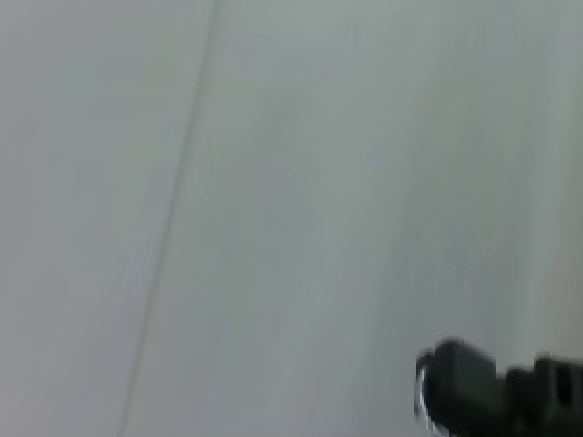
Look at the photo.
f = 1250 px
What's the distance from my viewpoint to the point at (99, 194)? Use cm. 63.4 cm.
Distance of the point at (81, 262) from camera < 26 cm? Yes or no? No.
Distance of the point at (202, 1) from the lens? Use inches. 27.0 in.
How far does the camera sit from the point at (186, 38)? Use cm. 67.7 cm.
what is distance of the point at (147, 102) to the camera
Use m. 0.655 m.
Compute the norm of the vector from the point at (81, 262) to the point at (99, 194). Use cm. 3.5 cm.
